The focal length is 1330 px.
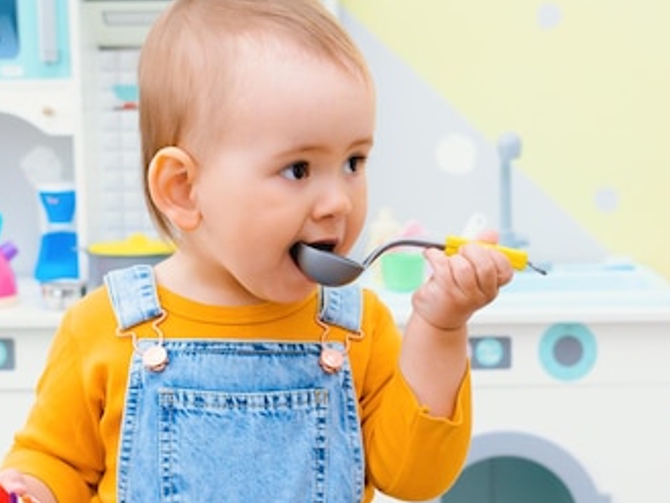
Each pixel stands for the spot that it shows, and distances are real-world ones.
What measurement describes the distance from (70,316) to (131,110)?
121 cm

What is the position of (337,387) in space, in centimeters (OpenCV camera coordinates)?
(0, 10, 96)

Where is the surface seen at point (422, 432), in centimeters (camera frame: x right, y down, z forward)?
(6, 13, 93)

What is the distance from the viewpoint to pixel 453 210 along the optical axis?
7.21 ft

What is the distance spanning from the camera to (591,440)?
1.88 metres

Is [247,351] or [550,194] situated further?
[550,194]

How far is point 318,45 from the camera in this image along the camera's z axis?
882mm

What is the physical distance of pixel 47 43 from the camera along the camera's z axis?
1995 millimetres

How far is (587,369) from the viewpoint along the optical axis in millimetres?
1864

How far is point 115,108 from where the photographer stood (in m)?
2.15

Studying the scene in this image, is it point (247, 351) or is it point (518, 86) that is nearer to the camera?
point (247, 351)

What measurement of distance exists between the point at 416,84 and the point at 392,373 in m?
1.23

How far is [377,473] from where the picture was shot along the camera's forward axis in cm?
97

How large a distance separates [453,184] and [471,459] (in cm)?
50

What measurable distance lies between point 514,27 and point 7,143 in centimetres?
85

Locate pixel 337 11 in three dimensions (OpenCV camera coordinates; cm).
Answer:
(0, -37, 209)

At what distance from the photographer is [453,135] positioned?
218 centimetres

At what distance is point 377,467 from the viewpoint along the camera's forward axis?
967 mm

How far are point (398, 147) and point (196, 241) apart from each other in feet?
4.19

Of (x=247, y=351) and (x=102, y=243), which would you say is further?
(x=102, y=243)

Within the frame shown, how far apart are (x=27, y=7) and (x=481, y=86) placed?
0.72 m
